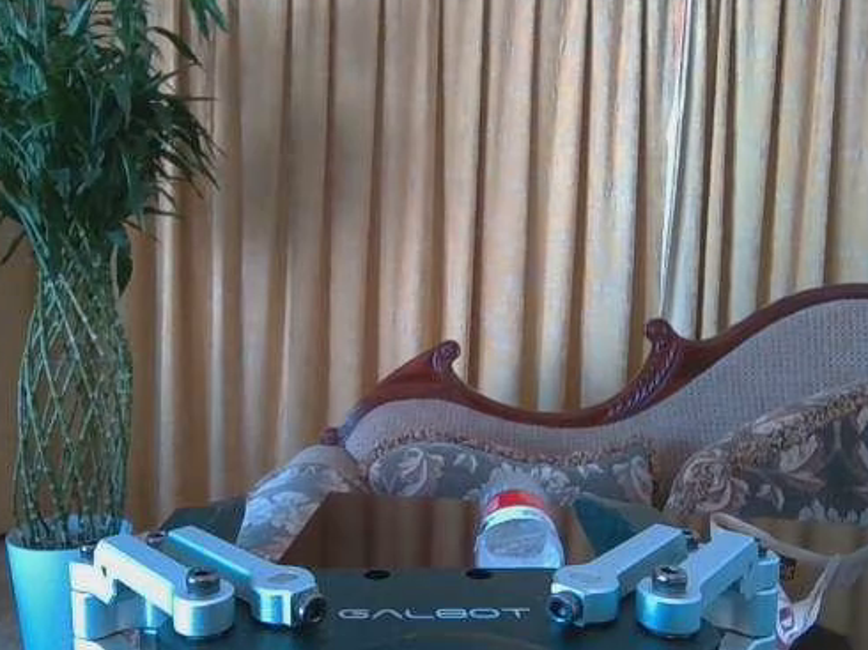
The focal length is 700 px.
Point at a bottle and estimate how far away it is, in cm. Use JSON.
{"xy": [518, 537], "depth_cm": 53.3}
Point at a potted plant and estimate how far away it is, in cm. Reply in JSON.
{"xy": [64, 108], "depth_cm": 174.1}
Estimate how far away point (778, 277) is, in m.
2.354
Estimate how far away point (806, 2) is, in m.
2.268
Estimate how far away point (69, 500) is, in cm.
202.6
